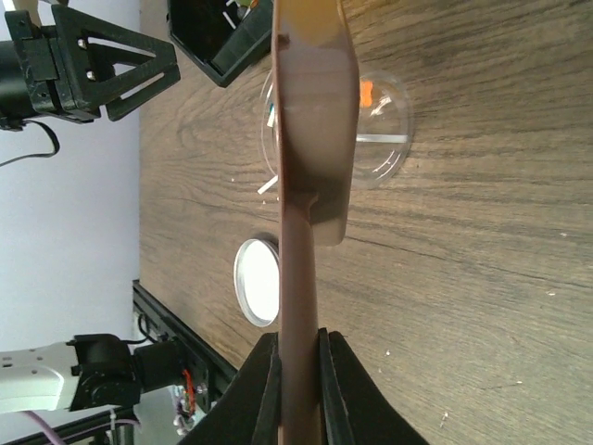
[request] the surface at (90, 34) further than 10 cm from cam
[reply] Yes.
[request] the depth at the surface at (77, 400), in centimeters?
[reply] 42.1 cm.
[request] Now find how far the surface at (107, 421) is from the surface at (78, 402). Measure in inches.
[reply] 16.1 in.
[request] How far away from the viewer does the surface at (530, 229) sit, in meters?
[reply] 0.173 m.
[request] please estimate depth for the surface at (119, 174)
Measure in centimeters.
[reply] 72.9 cm.
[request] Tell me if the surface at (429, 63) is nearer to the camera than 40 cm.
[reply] Yes.
